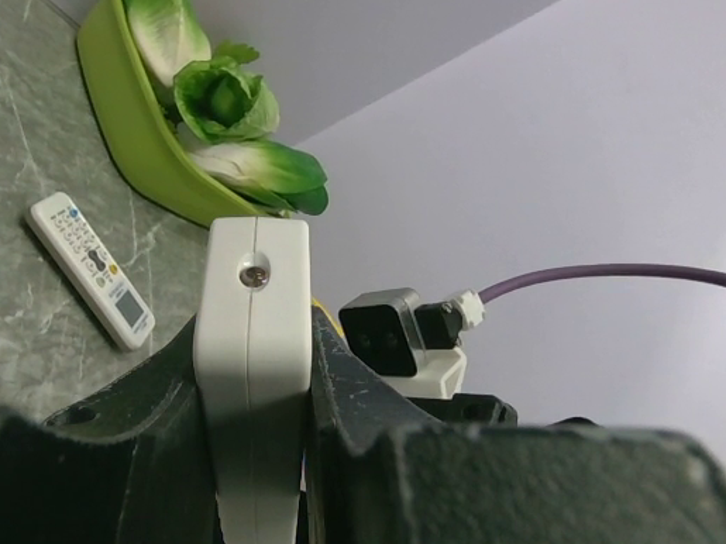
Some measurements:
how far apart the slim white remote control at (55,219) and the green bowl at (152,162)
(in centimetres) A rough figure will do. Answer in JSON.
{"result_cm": 16}
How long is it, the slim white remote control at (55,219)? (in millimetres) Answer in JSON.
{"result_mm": 129}
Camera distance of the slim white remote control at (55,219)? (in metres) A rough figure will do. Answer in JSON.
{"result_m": 0.40}
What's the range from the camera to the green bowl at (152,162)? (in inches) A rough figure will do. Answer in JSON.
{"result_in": 22}
